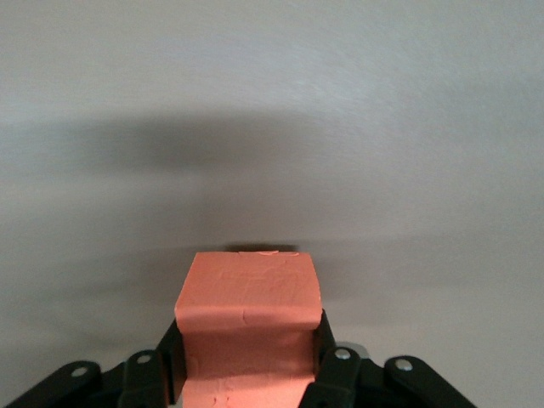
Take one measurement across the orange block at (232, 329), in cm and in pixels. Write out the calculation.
Actual size ≈ 5.5 cm
Edge pixels: (180, 329), (313, 329)
Apparent size = 313 - 180 = 133 px
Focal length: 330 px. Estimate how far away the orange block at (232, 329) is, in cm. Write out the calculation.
Distance = focal length · actual size / apparent size = 330 · 5.5 / 133 = 13.6 cm
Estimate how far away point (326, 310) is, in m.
0.21
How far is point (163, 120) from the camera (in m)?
0.18
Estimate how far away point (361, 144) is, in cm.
18.3
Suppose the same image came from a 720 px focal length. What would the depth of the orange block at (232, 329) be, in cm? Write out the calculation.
Distance = focal length · actual size / apparent size = 720 · 5.5 / 133 = 29.8 cm
